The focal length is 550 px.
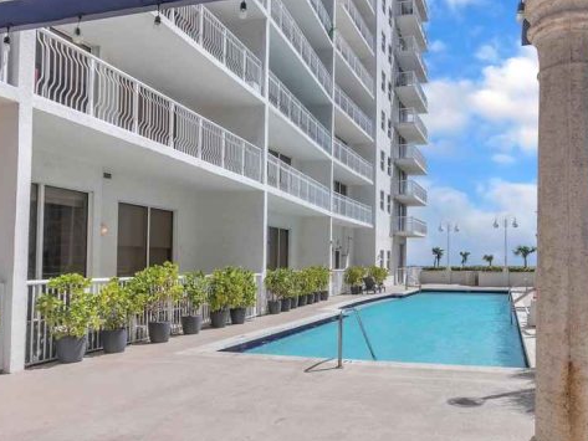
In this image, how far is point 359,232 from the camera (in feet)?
97.5

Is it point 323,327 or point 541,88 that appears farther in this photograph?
point 323,327

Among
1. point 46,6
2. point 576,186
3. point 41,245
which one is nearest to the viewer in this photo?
point 576,186

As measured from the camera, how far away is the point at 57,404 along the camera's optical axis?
19.6 feet

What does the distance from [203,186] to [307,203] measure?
4.84 m

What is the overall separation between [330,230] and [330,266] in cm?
149

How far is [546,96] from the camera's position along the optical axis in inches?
106

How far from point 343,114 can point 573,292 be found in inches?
874

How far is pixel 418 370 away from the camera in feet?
23.5

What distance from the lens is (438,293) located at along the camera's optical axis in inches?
1088

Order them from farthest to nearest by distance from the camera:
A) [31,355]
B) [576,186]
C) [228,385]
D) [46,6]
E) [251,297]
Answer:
[251,297] → [31,355] → [228,385] → [46,6] → [576,186]

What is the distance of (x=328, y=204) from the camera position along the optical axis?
70.8ft

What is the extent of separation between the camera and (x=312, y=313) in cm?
1525

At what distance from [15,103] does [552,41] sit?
7.02 meters

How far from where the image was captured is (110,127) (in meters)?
9.21

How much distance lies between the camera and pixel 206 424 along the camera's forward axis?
5117 millimetres

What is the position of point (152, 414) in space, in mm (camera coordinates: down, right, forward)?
(1870, -1339, 5513)

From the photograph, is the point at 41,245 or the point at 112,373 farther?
the point at 41,245

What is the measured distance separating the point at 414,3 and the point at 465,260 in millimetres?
22702

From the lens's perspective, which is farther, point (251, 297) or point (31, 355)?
point (251, 297)

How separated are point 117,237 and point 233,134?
3.62m

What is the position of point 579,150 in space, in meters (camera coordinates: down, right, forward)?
(-0.35, 1.44, 2.59)

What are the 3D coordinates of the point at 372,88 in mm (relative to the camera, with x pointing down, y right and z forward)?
(-7121, 4282, 29277)
